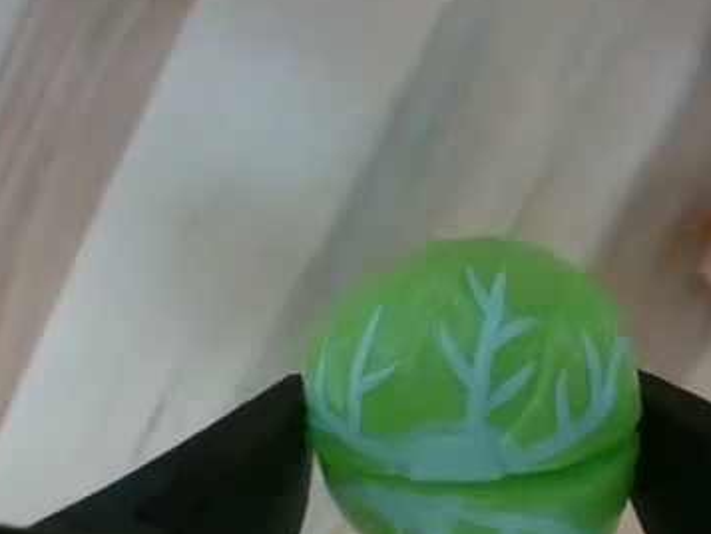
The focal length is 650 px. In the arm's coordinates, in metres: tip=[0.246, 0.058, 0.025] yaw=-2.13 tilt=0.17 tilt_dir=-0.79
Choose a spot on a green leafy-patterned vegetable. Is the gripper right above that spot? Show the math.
Green leafy-patterned vegetable: pixel (473, 423)
Going straight down, the gripper lands at: (460, 399)
Error right in the image ≈ -0.001 m
Error up in the image ≈ 0.005 m (measured parallel to the ground, though from here the point appears below the landing spot)
Image right, in the arm's axes = (cos(yaw), sin(yaw)) = (cos(-2.13), sin(-2.13)) = (-0.531, -0.848)
Image up, in the arm's axes = (-sin(yaw), cos(yaw)) = (0.848, -0.531)
Move = error right × image right + error up × image up = -0.001 × (-0.531, -0.848) + 0.005 × (0.848, -0.531) = (0.005, -0.002) m
Goal = tip + move = (0.246, 0.058) + (0.005, -0.002) = (0.251, 0.056) m
Length of the move = √(0.005² + (-0.002)²) = 0.005 m
Lined up (within 0.02 m)? 0.005 < 0.02, so yes
